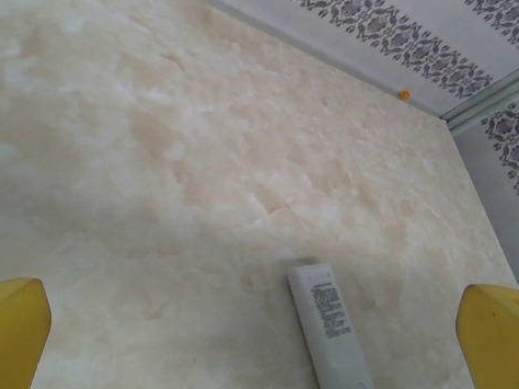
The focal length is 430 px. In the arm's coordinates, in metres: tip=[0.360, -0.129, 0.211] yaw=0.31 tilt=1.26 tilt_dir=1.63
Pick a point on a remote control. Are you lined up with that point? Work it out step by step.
Remote control: pixel (329, 328)
Going straight down, the gripper lands: below the picture
Gap right in the picture ≈ 0.215 m
Gap up in the picture ≈ 0.082 m
Picture right, in the arm's axes = (cos(yaw), sin(yaw)) = (cos(0.31), sin(0.31)) = (0.952, 0.305)
Picture up, in the arm's axes = (-sin(yaw), cos(yaw)) = (-0.305, 0.952)
Move = gap right * picture right + gap up * picture up = 0.215 * (0.952, 0.305) + 0.082 * (-0.305, 0.952) = (0.180, 0.144) m
New position = tip + move = (0.360, -0.129) + (0.180, 0.144) = (0.540, 0.015) m
Length of the move = sqrt(0.180^2 + 0.144^2) = 0.231 m
Lined up (within 0.02 m)? 0.231 >= 0.02, so no
